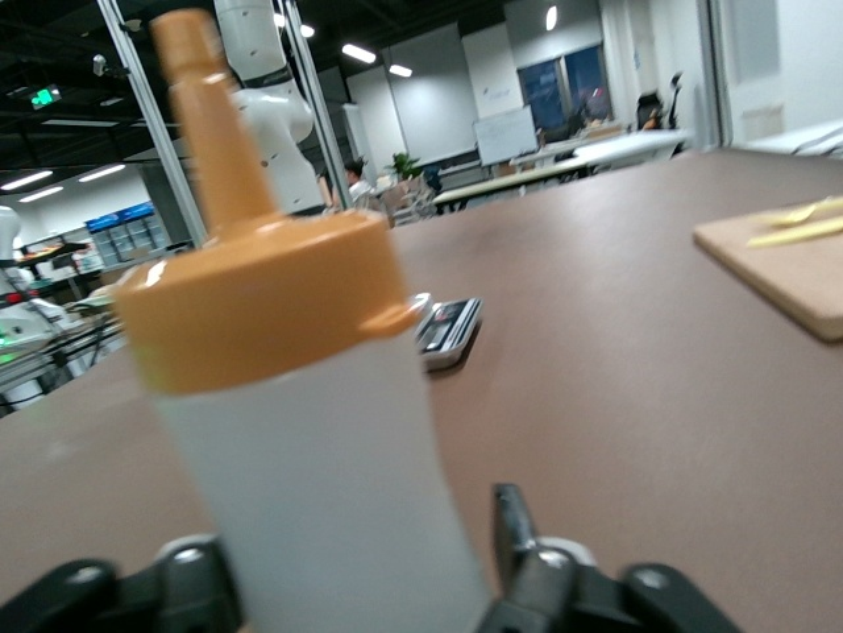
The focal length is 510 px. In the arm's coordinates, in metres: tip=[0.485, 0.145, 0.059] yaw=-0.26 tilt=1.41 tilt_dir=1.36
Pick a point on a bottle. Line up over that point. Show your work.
Bottle: pixel (311, 435)
Spot straight below the gripper: below the picture
Offset right in the picture ≈ 0.010 m
Offset up in the picture ≈ -0.069 m, ignoring height (the point only appears above the landing spot because of the viewpoint)
Picture right, in the arm's axes = (cos(yaw), sin(yaw)) = (cos(-0.26), sin(-0.26)) = (0.966, -0.257)
Picture up, in the arm's axes = (-sin(yaw), cos(yaw)) = (0.257, 0.966)
Move = offset right × picture right + offset up × picture up = 0.010 × (0.966, -0.257) + (-0.069) × (0.257, 0.966) = (-0.008, -0.069) m
Goal = tip + move = (0.485, 0.145) + (-0.008, -0.069) = (0.477, 0.076) m
Length of the move = √((-0.008)² + (-0.069)²) = 0.069 m
Lined up before the move (within 0.02 m)? 0.069 ≥ 0.02, so no
